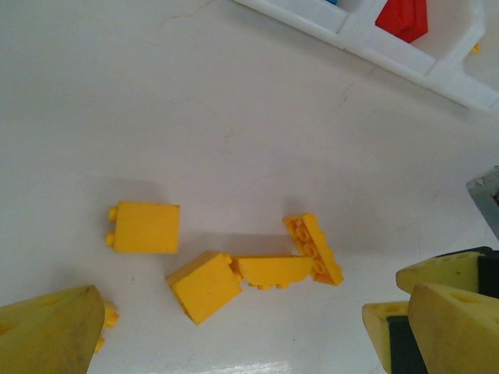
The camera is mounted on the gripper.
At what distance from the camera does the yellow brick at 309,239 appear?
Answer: 25.6 cm or so.
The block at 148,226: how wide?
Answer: Probably around 3.8 cm.
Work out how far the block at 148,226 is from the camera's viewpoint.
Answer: The block at 148,226 sits about 19.2 cm away.
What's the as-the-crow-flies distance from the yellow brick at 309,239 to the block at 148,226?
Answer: Looks like 13.1 cm.
